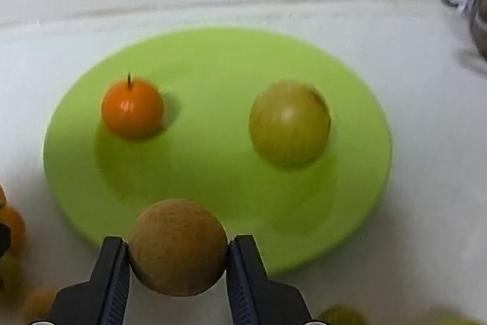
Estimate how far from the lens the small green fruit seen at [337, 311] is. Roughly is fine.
Approximately 18 cm.
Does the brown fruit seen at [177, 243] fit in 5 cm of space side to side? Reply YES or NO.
YES
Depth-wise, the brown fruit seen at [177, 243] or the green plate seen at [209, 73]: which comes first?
The brown fruit.
